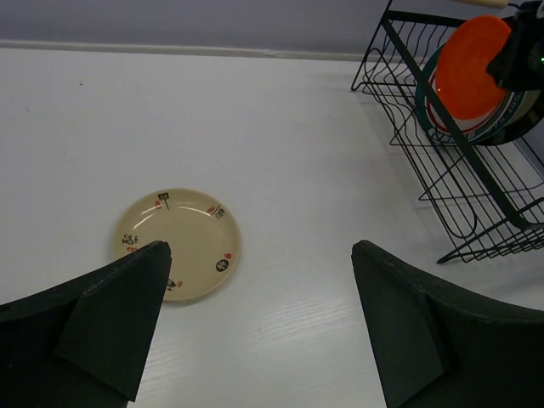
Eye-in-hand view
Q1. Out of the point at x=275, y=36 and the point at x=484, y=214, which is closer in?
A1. The point at x=484, y=214.

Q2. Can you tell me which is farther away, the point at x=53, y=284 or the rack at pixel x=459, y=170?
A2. The rack at pixel x=459, y=170.

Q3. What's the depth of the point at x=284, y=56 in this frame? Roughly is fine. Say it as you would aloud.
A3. Six hundred ninety-four millimetres.

